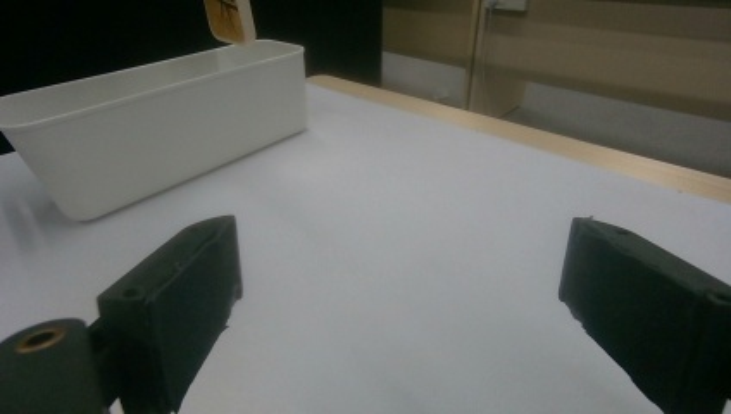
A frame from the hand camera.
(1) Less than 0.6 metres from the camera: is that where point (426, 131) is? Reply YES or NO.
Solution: YES
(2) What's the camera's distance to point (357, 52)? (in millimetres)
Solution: 1427 millimetres
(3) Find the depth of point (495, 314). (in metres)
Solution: 0.230 metres
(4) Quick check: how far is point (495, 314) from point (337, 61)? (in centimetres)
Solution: 129.4 centimetres
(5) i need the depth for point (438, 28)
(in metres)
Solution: 1.734 metres
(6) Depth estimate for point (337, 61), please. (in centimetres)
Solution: 136.1 centimetres
